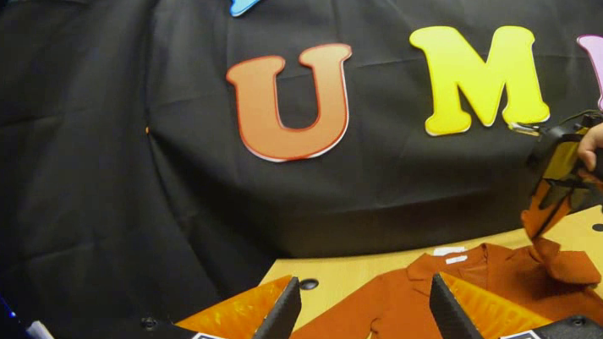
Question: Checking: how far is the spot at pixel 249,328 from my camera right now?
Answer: 9.1cm from the camera.

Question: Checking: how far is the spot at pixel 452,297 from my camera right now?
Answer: 9.7cm from the camera.

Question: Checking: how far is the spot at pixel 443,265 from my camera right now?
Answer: 54.2cm from the camera.

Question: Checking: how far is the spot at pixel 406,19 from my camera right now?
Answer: 52.2cm from the camera.

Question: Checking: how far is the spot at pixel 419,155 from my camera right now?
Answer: 55.6cm from the camera.

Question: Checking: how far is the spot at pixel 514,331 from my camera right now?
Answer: 5.9cm from the camera.

